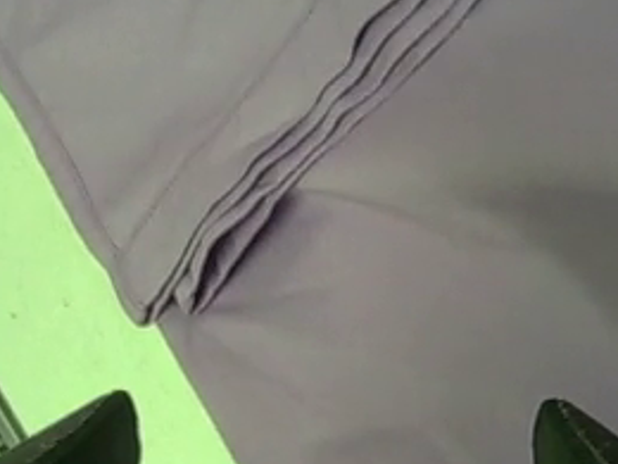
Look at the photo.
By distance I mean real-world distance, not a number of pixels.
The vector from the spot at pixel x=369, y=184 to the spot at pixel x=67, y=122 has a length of 0.132 meters.
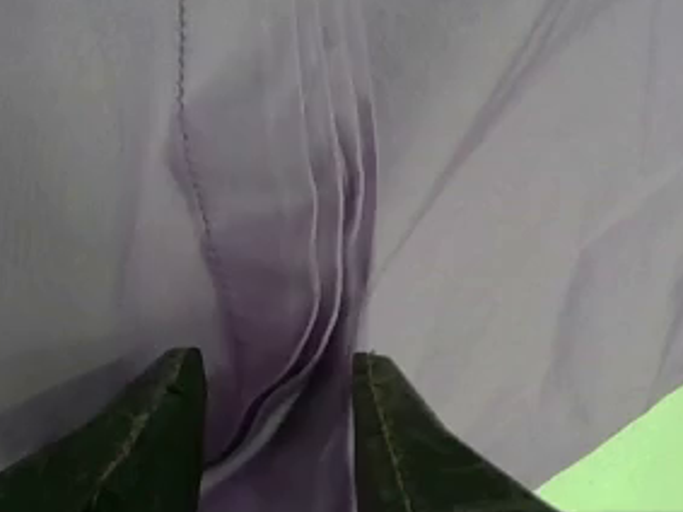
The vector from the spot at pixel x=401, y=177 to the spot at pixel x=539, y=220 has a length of 0.052 meters.
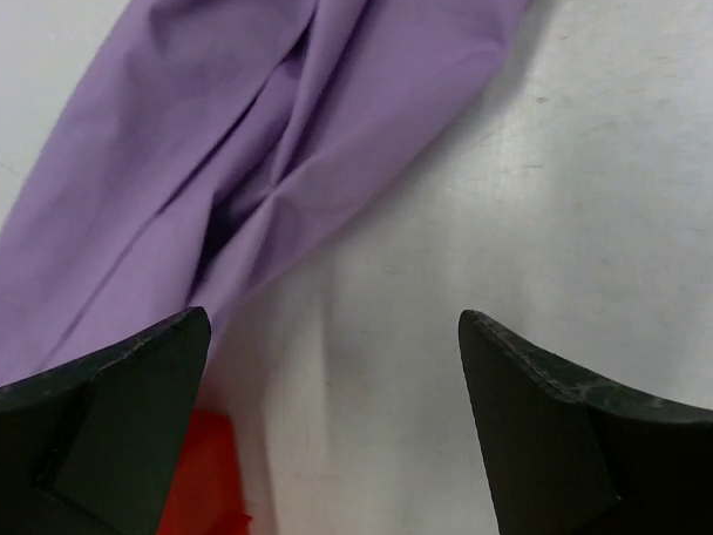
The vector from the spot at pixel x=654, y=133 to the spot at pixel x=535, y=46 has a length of 0.051 meters.
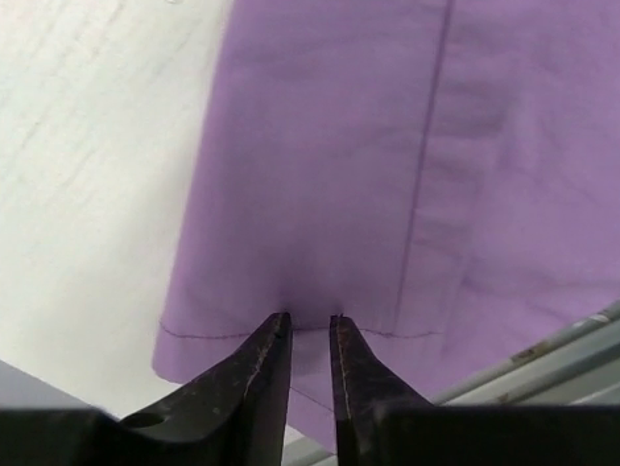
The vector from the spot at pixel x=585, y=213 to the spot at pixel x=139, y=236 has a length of 0.122 meters.
